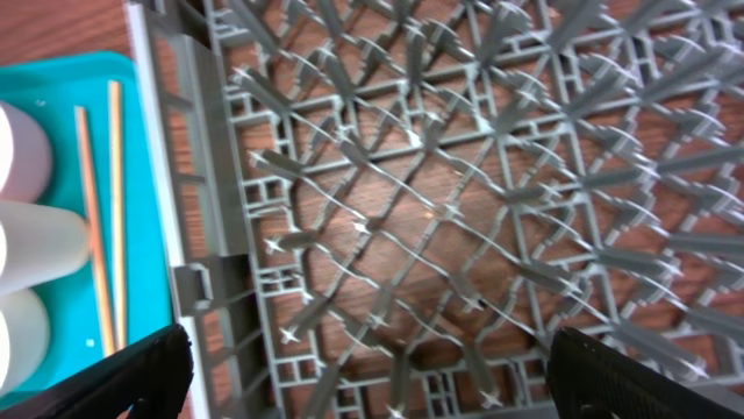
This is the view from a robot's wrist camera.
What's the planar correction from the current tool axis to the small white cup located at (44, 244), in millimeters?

243 to the left / 70 down

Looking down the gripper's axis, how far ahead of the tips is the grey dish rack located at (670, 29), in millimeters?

233

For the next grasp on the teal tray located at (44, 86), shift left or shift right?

left

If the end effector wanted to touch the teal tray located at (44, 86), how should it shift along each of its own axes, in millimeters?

301 to the left / 30 up / 286 forward

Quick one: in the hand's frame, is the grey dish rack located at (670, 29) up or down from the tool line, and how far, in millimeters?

76 up

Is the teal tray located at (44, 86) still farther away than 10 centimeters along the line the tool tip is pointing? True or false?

true

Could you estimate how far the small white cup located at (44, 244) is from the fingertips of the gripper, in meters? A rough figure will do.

0.30

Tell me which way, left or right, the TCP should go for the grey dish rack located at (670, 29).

right

